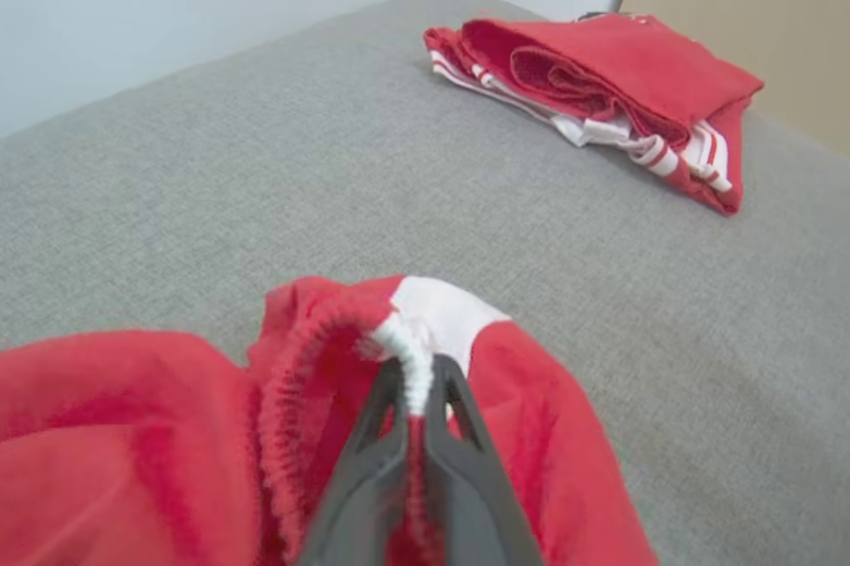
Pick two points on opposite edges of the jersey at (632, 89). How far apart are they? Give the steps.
Physical span ~ 17.0 cm
Edge pixels: (479, 18), (742, 140)
Apparent span = sqrt((742 - 479)**2 + (140 - 18)**2) = 290 px
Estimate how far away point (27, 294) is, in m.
0.181
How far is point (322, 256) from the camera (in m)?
0.206
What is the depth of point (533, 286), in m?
0.213
